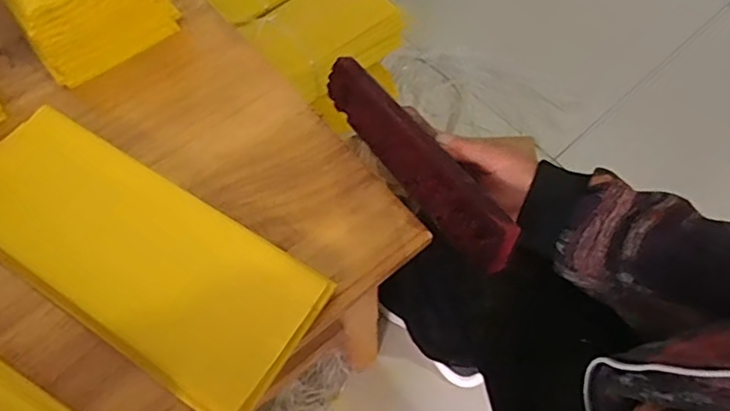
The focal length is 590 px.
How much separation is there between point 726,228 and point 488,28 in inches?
55.77

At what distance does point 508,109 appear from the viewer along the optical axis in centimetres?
112.1

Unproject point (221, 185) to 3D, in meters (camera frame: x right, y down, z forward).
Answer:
(-0.128, -0.018, 0.533)

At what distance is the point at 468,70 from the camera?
115.7cm

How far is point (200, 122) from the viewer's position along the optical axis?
1.847 feet

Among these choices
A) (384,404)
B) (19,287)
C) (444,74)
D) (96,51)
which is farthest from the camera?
(444,74)

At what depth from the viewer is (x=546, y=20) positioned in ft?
5.458

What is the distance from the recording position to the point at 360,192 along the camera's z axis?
526mm

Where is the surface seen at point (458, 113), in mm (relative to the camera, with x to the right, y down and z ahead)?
(179, -176, 1110)

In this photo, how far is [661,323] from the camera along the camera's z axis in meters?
0.408

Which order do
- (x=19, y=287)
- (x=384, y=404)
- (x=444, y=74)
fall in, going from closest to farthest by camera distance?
1. (x=19, y=287)
2. (x=384, y=404)
3. (x=444, y=74)

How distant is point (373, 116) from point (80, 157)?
25.4 centimetres

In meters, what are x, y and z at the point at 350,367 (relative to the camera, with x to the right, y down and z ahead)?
(-0.021, 0.241, 0.884)

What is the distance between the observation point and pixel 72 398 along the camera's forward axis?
453 mm

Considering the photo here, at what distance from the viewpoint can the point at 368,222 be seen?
0.511 metres

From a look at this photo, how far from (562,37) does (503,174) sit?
1422 millimetres

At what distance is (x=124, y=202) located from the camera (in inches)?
19.53

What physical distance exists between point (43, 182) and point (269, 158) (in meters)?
0.185

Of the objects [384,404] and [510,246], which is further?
[384,404]

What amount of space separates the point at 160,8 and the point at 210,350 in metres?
0.350

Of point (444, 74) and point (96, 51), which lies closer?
point (96, 51)

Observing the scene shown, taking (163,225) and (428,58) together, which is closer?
(163,225)

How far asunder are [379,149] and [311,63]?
393 millimetres
